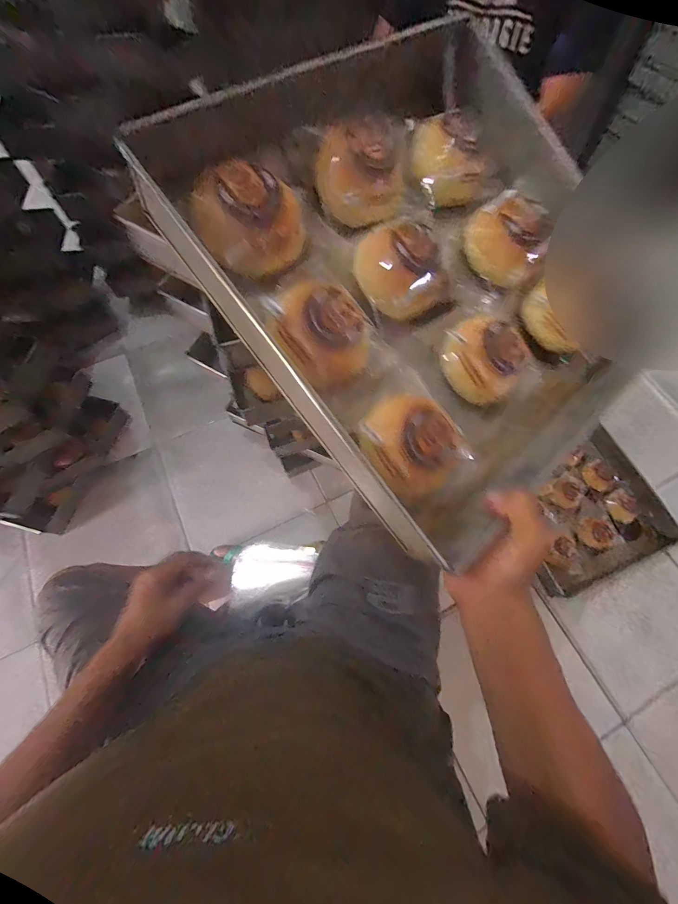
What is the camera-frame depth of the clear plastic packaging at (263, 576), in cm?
59.0
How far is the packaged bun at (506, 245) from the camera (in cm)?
38.7
